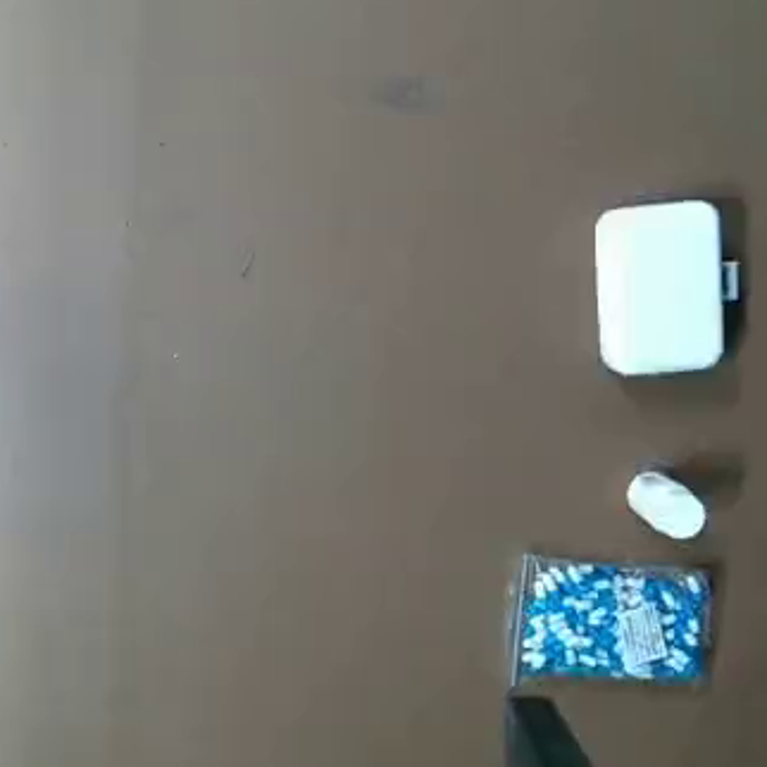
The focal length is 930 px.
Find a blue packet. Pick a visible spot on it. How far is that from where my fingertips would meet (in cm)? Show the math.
Where the fingertips would meet: at (245, 708), depth ≈ 15.6 cm
Blue packet: at (591, 620), depth ≈ 64.7 cm
Ahead = object depth − fingertip depth = 64.7 − 15.6 = 49.1 cm
Right of the fingertips ≈ 21.7 cm
Down from the fingertips ≈ 11.1 cm
Straight-line distance = √(ahead² + right² + down²) = √(49.1² + 21.7² + 11.1²) = 54.8 cm
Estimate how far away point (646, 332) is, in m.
0.59
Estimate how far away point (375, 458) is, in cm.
64.0
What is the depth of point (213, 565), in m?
0.65
